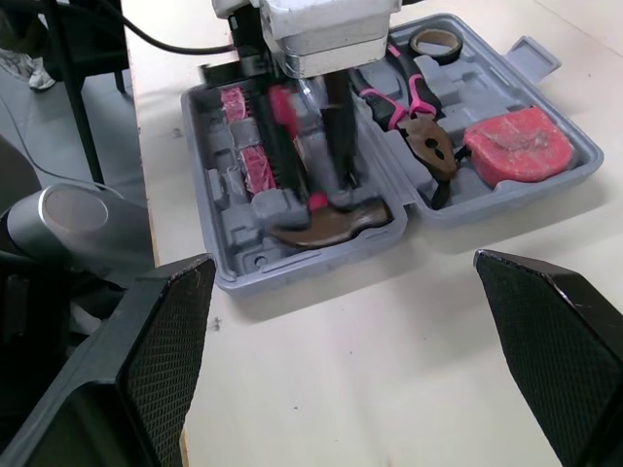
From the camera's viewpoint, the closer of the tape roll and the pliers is the pliers.
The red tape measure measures 6 cm across.
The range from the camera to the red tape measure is 24 cm.
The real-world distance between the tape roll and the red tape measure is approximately 15 cm.
